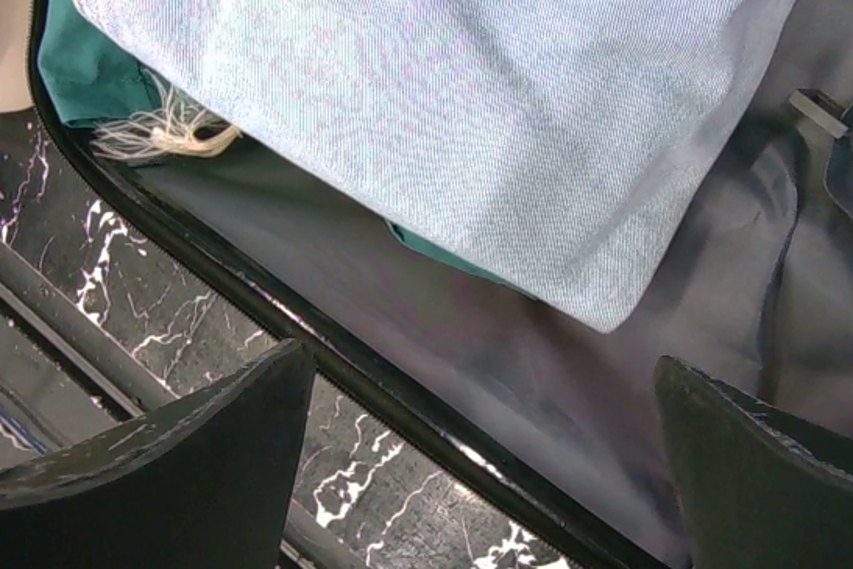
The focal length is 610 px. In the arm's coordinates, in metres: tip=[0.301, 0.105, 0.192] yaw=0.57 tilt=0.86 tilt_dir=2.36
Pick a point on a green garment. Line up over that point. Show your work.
Green garment: pixel (97, 83)
Where the gripper would land: (557, 322)
Error right in the image ≈ -0.189 m
Error up in the image ≈ 0.108 m
Image right, in the arm's axes = (cos(yaw), sin(yaw)) = (cos(0.57), sin(0.57)) = (0.842, 0.540)
Image up, in the arm's axes = (-sin(yaw), cos(yaw)) = (-0.540, 0.842)
Move = error right · image right + error up · image up = -0.189 · (0.842, 0.540) + 0.108 · (-0.540, 0.842) = (-0.217, -0.011) m
New position = tip + move = (0.301, 0.105) + (-0.217, -0.011) = (0.084, 0.094) m
Length of the move = √((-0.217)² + (-0.011)²) = 0.217 m
Lined up to begin with (within 0.02 m)? 0.217 ≥ 0.02, so no
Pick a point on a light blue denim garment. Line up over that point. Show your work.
Light blue denim garment: pixel (523, 84)
Where the gripper would land: (557, 322)
Error right in the image ≈ -0.003 m
Error up in the image ≈ 0.091 m
Image right, in the arm's axes = (cos(yaw), sin(yaw)) = (cos(0.57), sin(0.57)) = (0.842, 0.540)
Image up, in the arm's axes = (-sin(yaw), cos(yaw)) = (-0.540, 0.842)
Move = error right · image right + error up · image up = -0.003 · (0.842, 0.540) + 0.091 · (-0.540, 0.842) = (-0.052, 0.075) m
New position = tip + move = (0.301, 0.105) + (-0.052, 0.075) = (0.249, 0.180) m
Length of the move = √((-0.052)² + 0.075²) = 0.091 m
Lined up to begin with (within 0.02 m)? 0.091 ≥ 0.02, so no
